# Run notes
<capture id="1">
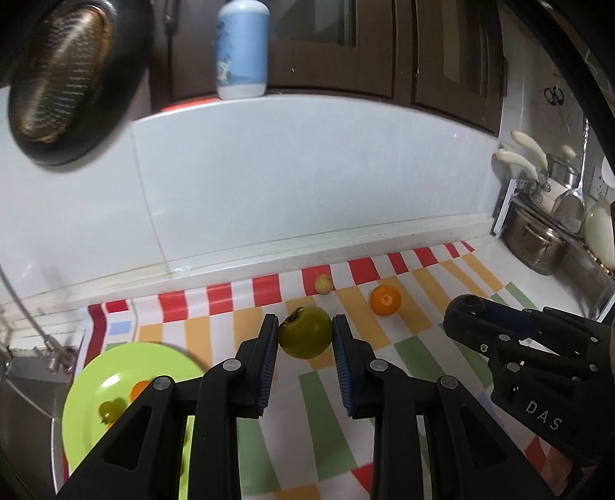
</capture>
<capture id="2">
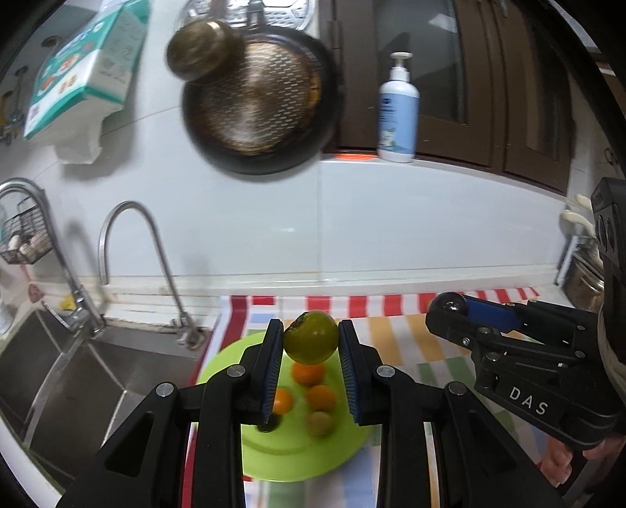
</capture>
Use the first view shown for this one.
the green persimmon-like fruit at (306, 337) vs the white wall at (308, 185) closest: the green persimmon-like fruit
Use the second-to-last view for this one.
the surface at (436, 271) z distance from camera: 14.5 inches
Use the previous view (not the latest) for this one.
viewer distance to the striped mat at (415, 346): 10.0 inches
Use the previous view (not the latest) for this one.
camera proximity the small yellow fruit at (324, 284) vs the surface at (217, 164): the surface at (217, 164)
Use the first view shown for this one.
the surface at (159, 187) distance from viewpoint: 8.8 inches
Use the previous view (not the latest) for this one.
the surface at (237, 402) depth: 2.5 inches
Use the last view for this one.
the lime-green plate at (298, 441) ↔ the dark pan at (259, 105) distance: 15.5 inches
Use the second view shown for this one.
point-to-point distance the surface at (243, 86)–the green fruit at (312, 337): 11.4 inches
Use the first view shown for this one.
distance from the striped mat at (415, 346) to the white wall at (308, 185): 9.6 inches
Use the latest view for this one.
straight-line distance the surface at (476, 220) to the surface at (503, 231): 3.6 inches
